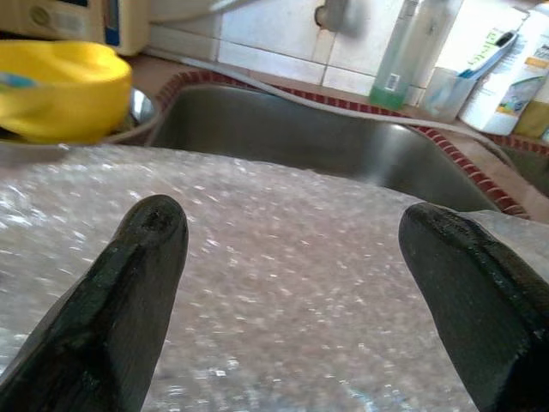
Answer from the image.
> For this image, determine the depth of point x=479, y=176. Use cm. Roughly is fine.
44 centimeters
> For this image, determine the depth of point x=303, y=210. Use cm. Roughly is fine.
21 centimeters
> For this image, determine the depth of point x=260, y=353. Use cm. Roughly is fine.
15 centimeters
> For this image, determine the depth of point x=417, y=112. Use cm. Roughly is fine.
60 centimeters
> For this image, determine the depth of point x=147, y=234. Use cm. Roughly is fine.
8 centimeters
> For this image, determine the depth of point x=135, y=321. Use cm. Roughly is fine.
7 centimeters
